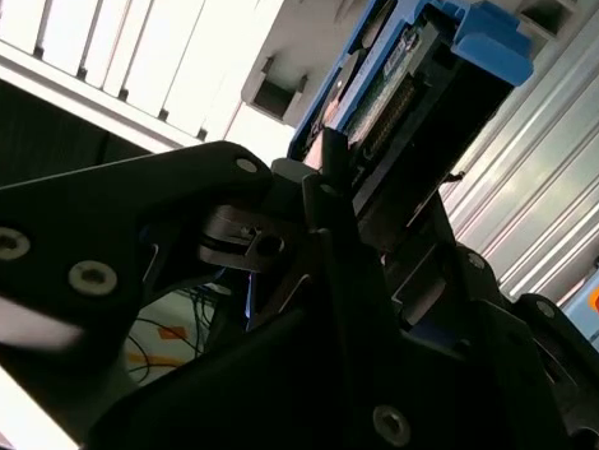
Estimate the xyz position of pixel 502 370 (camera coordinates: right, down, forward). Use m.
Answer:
(0.034, 0.025, 0.083)

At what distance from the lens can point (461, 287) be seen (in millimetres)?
110

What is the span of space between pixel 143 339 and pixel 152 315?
4.27 inches

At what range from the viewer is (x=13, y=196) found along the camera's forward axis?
3.11 inches

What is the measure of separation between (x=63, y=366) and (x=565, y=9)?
0.415 m

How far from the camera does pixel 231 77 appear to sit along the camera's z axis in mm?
454

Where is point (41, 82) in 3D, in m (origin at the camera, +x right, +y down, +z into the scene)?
(-0.238, -0.132, 0.477)

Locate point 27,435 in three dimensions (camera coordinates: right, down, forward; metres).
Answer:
(-0.037, 0.028, 0.070)

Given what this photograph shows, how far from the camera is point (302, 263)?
99 millimetres

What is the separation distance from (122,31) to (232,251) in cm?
40.0

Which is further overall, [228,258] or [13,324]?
[228,258]

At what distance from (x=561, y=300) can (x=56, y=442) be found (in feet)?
1.935

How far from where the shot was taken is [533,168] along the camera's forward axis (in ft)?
1.549

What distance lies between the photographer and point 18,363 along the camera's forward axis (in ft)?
0.227

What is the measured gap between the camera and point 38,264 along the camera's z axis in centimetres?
7.1

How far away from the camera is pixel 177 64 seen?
45.4 cm

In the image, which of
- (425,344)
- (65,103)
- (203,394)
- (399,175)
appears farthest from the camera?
(65,103)

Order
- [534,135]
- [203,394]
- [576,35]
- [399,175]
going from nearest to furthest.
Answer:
[203,394], [399,175], [576,35], [534,135]

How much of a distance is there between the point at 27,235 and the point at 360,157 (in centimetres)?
8.8

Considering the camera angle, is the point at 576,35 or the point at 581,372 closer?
the point at 581,372

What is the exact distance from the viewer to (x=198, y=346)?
62.65 inches

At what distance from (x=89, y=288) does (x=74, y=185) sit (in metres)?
0.024

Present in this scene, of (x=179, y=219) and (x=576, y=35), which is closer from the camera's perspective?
(x=179, y=219)
